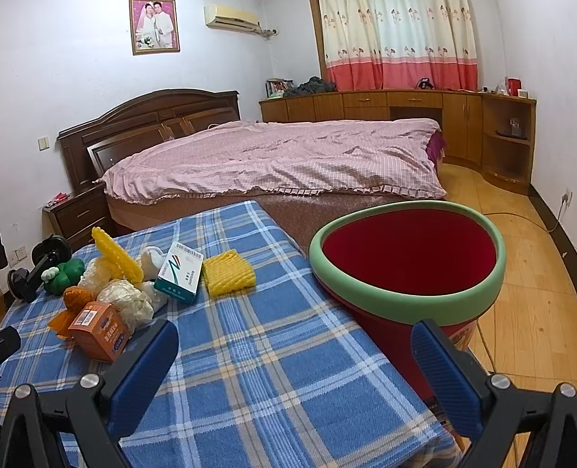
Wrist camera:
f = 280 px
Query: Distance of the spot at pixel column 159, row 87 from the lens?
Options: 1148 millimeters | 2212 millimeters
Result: 2212 millimeters
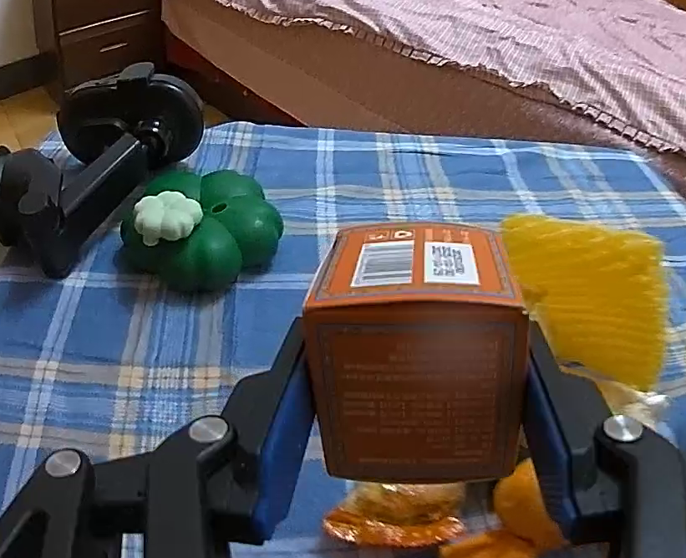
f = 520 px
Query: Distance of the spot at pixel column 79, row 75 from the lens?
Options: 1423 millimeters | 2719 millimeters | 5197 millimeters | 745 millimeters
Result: 1423 millimeters
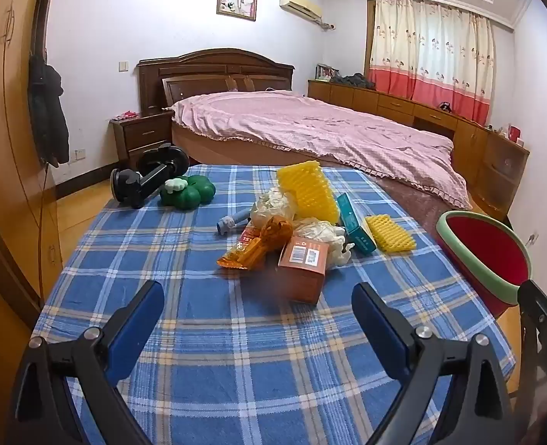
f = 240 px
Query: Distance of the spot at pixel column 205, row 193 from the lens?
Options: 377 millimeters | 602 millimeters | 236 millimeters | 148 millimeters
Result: 377 millimeters
